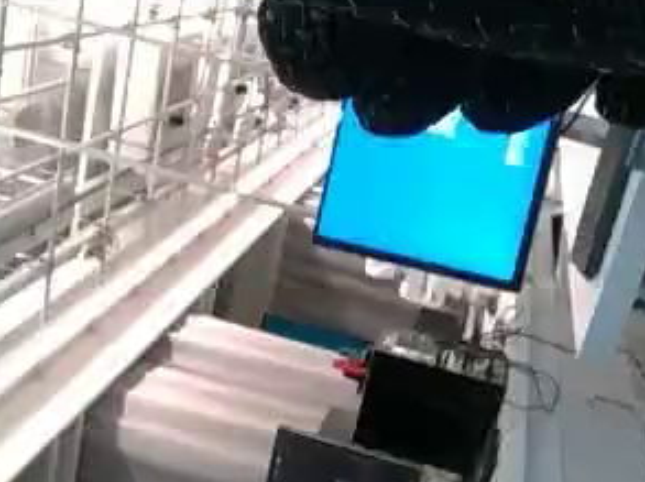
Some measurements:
camera proximity pixel (498, 89) vs pixel (593, 12) - pixel (593, 12)
camera proximity pixel (425, 5) vs pixel (351, 62) - pixel (425, 5)
pixel (492, 18) camera distance - 3 in
line length pixel (498, 89) to pixel (351, 62) - 1 in
